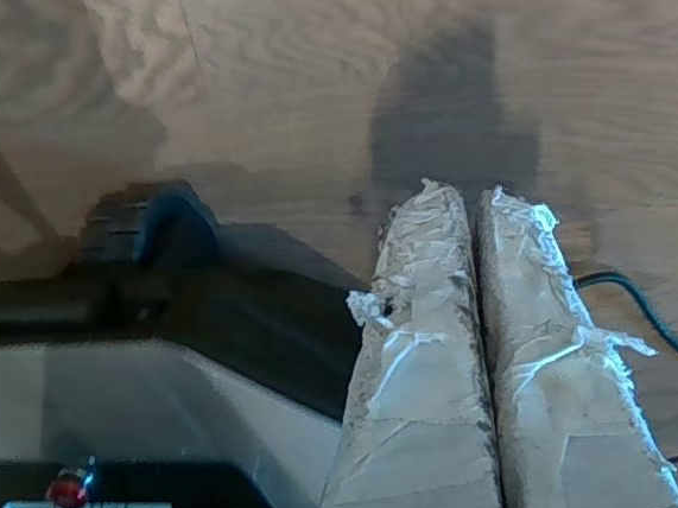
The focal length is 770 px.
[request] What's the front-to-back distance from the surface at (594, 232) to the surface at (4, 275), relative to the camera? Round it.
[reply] 17 cm.
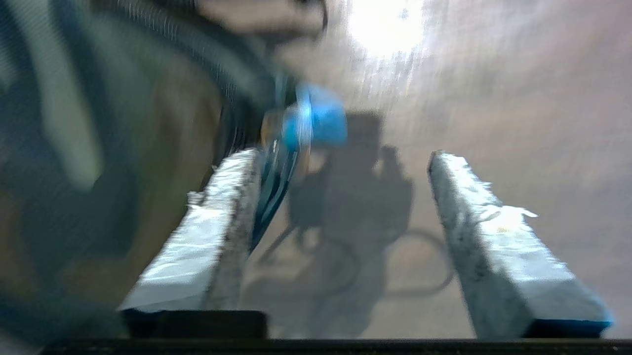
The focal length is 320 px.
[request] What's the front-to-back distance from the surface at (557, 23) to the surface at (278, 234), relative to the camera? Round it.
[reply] 9 cm.
